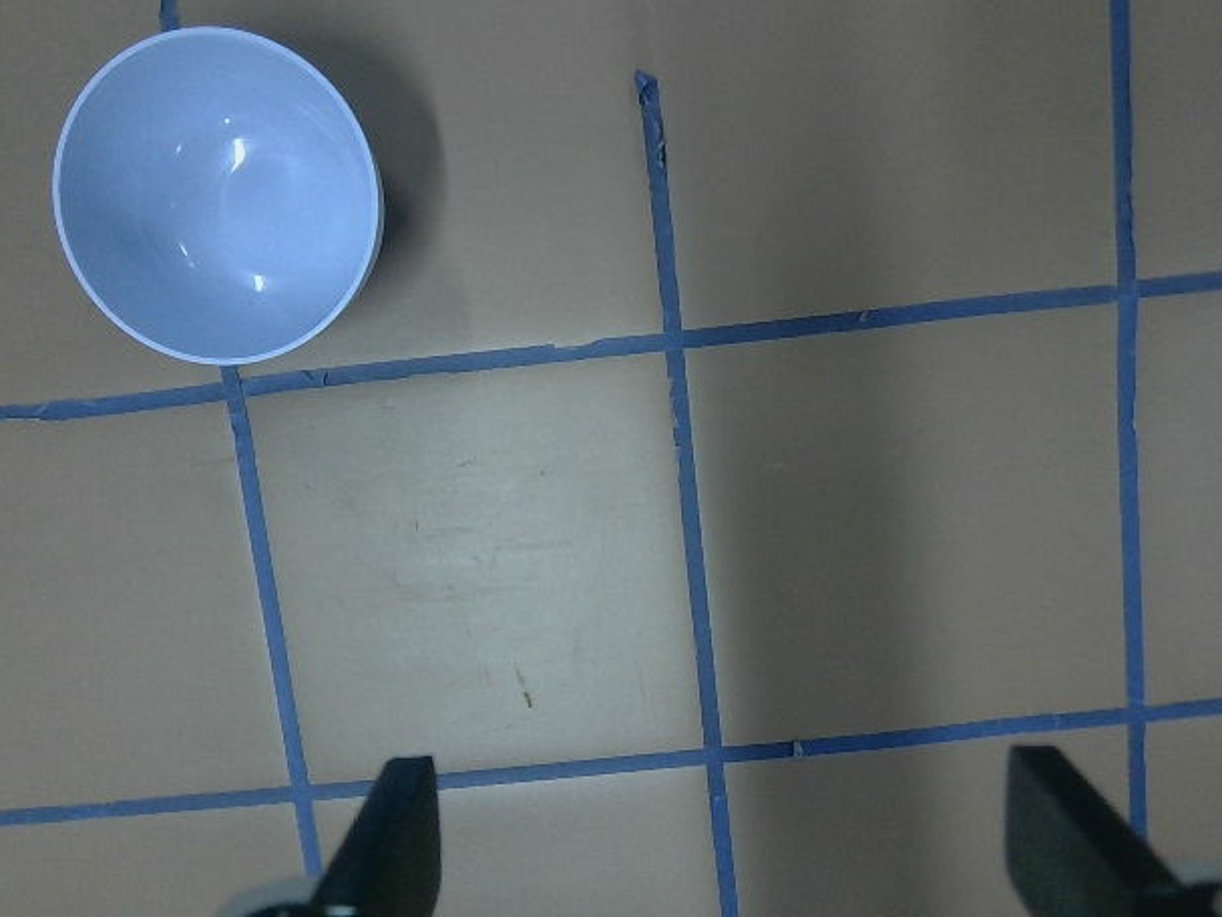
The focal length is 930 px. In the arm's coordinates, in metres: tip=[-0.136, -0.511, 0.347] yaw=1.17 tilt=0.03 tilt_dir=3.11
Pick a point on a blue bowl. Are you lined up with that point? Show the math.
Blue bowl: at (220, 192)
Spot straight below the gripper: (677, 487)
Error right in the picture ≈ -0.232 m
Error up in the picture ≈ 0.162 m
Picture right, in the arm's axes = (cos(yaw), sin(yaw)) = (cos(1.17), sin(1.17)) = (0.390, 0.921)
Picture up, in the arm's axes = (-sin(yaw), cos(yaw)) = (-0.921, 0.390)
Move = error right × picture right + error up × picture up = -0.232 × (0.390, 0.921) + 0.162 × (-0.921, 0.390) = (-0.240, -0.150) m
Target = tip + move = (-0.136, -0.511) + (-0.240, -0.150) = (-0.376, -0.661) m
Length of the move = √((-0.240)² + (-0.150)²) = 0.283 m
Lined up (within 0.02 m)? 0.283 ≥ 0.02, so no
